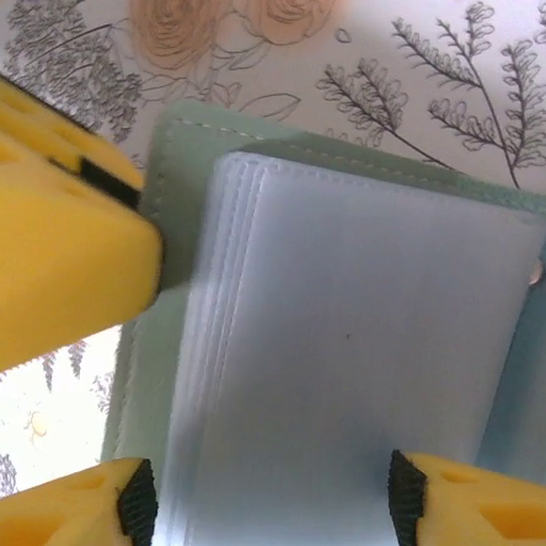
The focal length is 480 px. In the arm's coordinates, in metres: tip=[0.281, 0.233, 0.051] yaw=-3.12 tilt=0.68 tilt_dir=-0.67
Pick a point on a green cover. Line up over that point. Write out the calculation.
Green cover: pixel (196, 134)
Where the gripper would land: (272, 477)
Offset right in the picture ≈ -0.005 m
Offset up in the picture ≈ 0.063 m
Picture right, in the arm's axes = (cos(yaw), sin(yaw)) = (cos(-3.12), sin(-3.12)) = (-1.000, -0.022)
Picture up, in the arm's axes = (-sin(yaw), cos(yaw)) = (0.022, -1.000)
Move = offset right * picture right + offset up * picture up = -0.005 * (-1.000, -0.022) + 0.063 * (0.022, -1.000) = (0.006, -0.063) m
Goal = tip + move = (0.281, 0.233) + (0.006, -0.063) = (0.287, 0.170) m
Length of the move = sqrt(0.006^2 + (-0.063)^2) = 0.063 m
Lined up before moving (within 0.02 m)? 0.063 >= 0.02, so no
